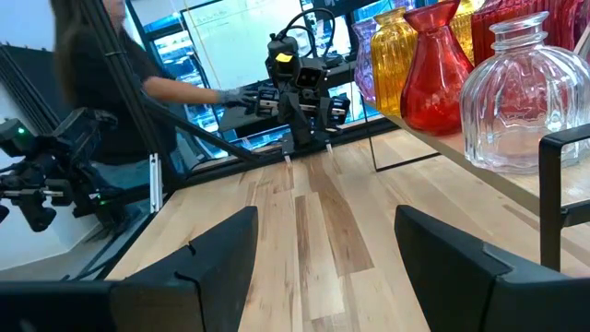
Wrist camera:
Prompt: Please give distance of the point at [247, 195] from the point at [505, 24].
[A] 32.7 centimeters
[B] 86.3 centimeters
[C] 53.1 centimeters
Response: [C] 53.1 centimeters

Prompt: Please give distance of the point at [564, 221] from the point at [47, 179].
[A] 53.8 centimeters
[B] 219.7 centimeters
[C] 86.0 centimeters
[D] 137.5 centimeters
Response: [C] 86.0 centimeters

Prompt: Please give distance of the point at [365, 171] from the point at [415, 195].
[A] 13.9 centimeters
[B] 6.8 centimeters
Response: [A] 13.9 centimeters

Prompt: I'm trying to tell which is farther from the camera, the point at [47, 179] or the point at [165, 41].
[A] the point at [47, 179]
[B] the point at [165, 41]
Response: [B] the point at [165, 41]

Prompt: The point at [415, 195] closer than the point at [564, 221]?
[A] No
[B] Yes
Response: [A] No

